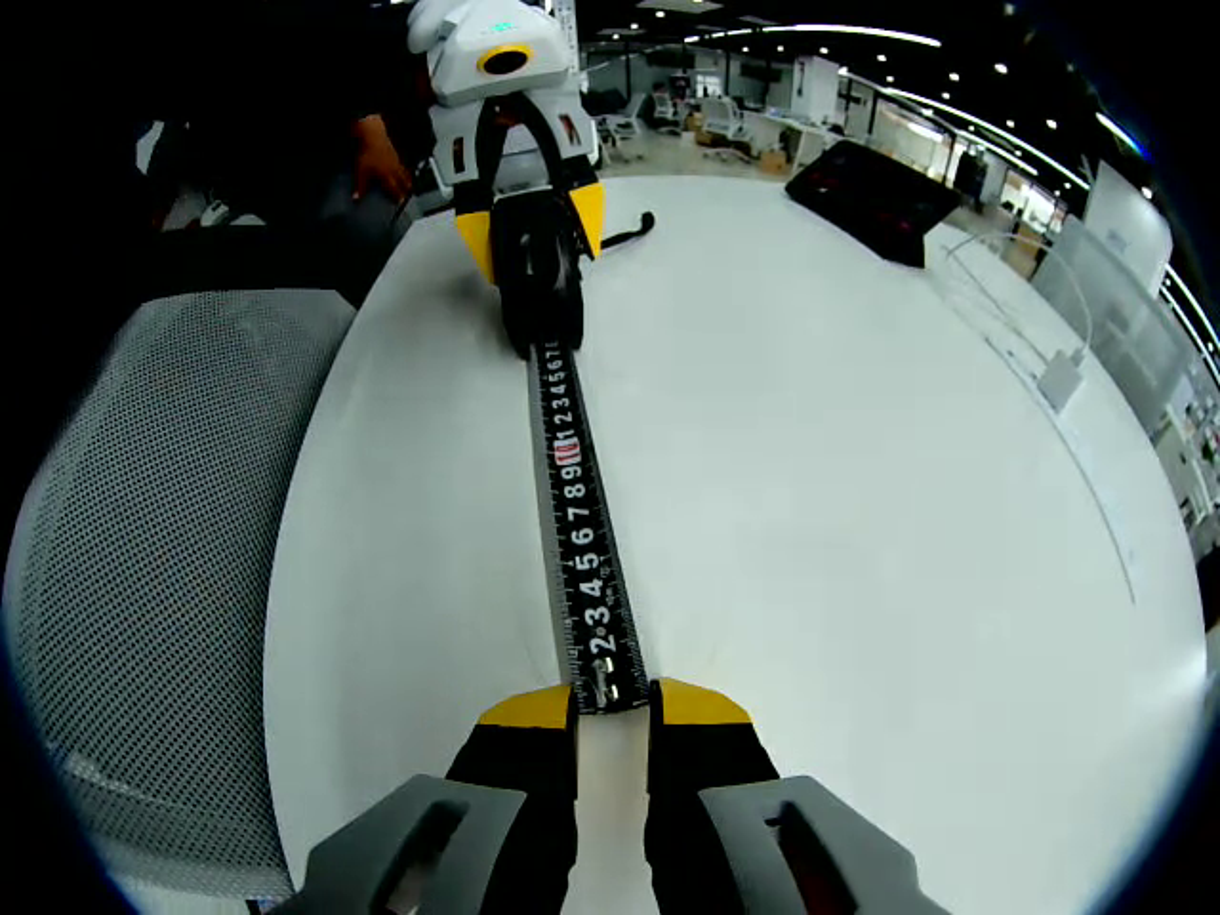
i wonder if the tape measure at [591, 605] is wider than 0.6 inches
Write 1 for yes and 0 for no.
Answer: 1
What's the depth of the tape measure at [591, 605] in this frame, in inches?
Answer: ~5.1 inches.
